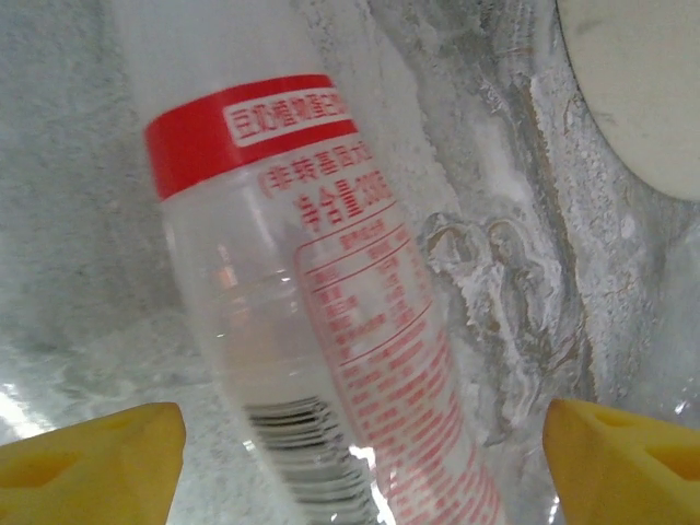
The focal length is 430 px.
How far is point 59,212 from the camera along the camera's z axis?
0.104 meters

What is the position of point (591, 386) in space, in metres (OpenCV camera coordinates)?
(0.111, 0.058, 0.200)

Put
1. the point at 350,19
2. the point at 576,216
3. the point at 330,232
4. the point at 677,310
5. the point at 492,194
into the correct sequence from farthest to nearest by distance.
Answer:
the point at 677,310 → the point at 576,216 → the point at 492,194 → the point at 350,19 → the point at 330,232

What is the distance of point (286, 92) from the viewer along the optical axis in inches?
3.09

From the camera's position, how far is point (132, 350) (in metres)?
0.115

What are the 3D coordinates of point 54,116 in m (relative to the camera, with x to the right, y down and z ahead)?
(-0.071, -0.035, 0.100)

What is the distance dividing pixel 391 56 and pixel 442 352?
0.093m

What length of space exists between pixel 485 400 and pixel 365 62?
0.438 feet

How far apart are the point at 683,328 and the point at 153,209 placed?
0.257 m

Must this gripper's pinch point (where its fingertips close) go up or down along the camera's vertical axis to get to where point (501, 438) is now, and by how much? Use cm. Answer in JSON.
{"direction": "down", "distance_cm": 3.9}

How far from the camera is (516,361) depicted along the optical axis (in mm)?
177

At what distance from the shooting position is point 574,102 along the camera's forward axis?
16.8 centimetres

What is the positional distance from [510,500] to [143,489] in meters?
0.167

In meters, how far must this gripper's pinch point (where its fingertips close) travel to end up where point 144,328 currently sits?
0.065

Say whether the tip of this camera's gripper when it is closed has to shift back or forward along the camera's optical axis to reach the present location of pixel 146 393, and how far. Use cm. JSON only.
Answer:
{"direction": "forward", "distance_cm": 2.6}

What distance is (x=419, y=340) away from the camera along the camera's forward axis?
0.293 ft

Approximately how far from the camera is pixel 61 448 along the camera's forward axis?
71mm

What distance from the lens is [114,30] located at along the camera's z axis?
10.3 centimetres

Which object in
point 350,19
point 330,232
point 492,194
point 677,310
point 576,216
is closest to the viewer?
point 330,232

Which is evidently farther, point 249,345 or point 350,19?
point 350,19

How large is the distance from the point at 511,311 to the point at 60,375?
15.2 cm

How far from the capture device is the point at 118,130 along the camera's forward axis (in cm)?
10.6

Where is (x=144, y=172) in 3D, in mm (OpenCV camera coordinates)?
(-54, -23, 110)

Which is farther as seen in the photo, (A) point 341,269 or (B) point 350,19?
(B) point 350,19

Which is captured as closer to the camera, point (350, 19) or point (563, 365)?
point (350, 19)

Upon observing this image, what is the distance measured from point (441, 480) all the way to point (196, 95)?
0.297 ft

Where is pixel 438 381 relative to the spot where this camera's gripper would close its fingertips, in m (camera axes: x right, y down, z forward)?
(0.017, -0.009, 0.000)
